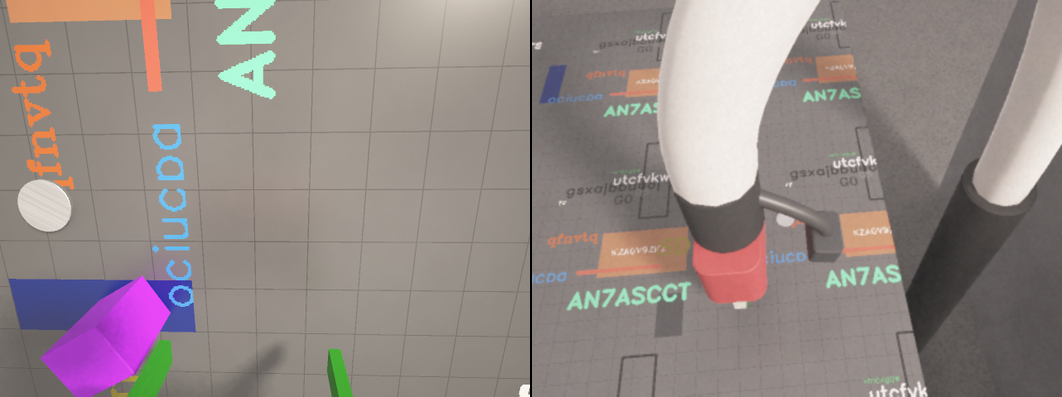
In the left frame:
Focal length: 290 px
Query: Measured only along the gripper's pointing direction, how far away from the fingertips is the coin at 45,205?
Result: ~0.018 metres.
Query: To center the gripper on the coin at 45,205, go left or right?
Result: Left.
